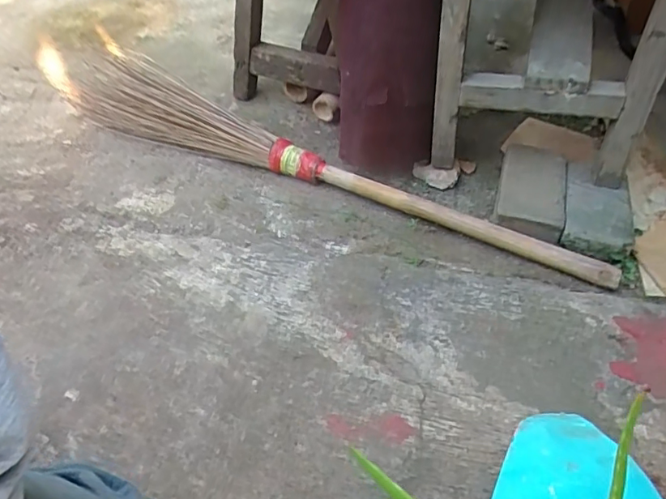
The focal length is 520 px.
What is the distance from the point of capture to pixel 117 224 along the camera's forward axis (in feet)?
2.918

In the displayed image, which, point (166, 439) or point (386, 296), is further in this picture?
point (386, 296)

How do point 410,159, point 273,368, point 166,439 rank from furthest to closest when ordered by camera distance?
point 410,159
point 273,368
point 166,439

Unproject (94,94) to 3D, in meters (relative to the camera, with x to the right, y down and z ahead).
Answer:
(-0.520, -0.338, 1.136)

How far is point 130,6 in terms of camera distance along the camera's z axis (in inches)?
61.24

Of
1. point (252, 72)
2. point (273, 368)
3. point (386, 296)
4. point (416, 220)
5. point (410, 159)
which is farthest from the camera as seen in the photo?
point (252, 72)

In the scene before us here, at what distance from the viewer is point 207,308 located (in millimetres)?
755

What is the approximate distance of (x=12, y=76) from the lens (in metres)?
1.306

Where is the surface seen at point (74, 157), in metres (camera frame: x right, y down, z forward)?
(-0.532, -0.189, 1.070)

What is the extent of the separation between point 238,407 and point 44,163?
724mm

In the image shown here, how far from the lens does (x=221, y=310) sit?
0.750m

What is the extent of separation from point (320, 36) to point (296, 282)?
50.2cm

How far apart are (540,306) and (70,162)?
924mm

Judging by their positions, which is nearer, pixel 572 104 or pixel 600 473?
pixel 600 473

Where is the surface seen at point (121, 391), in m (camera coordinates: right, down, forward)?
(-0.265, 0.179, 0.655)

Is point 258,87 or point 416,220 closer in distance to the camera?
point 416,220

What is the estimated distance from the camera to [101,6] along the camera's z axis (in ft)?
5.053

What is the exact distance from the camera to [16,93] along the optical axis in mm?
1248

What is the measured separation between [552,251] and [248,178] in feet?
1.852

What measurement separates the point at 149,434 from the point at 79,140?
29.68 inches

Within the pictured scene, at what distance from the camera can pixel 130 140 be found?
3.524 feet

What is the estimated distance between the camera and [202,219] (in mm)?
911

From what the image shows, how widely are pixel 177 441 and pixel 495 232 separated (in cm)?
55.9
